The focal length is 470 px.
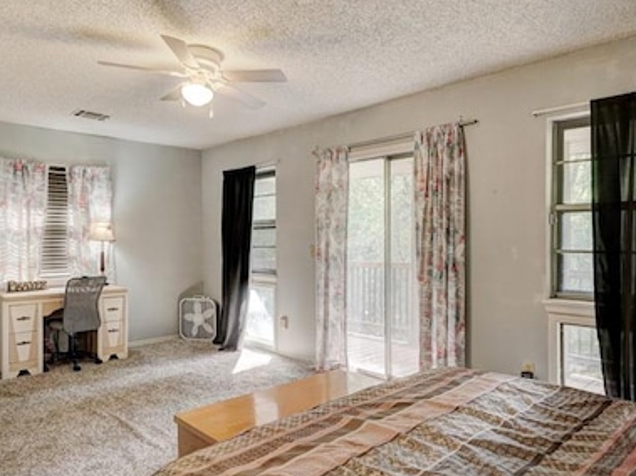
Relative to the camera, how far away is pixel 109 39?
287cm

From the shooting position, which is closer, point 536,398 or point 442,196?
point 536,398

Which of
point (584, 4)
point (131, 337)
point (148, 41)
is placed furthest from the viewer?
point (131, 337)

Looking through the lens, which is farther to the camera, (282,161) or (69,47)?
(282,161)

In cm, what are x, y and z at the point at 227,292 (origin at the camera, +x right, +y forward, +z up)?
(-109, 573, -67)

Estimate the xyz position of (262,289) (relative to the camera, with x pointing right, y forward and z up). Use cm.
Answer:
(-65, 562, -62)

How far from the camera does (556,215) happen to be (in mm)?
3122

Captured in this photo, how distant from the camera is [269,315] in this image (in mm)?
5547

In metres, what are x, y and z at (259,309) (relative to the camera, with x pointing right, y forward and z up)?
(-0.70, 5.68, -0.87)

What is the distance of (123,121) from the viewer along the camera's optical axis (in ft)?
16.0

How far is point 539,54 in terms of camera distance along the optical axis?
3.03 meters

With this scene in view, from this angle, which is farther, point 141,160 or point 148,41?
point 141,160

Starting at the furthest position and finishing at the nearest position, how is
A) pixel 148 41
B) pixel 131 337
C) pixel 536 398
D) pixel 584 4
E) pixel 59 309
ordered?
pixel 131 337, pixel 59 309, pixel 148 41, pixel 584 4, pixel 536 398

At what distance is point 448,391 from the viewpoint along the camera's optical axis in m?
2.09

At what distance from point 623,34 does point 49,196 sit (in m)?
5.37

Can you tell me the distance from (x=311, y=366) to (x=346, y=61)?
297cm

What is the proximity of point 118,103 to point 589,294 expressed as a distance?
159 inches

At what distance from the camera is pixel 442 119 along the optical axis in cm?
372

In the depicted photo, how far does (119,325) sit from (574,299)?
440 centimetres

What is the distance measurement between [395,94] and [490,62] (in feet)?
2.98

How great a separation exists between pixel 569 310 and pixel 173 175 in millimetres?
4916

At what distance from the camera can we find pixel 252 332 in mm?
5708

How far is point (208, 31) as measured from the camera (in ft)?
9.03
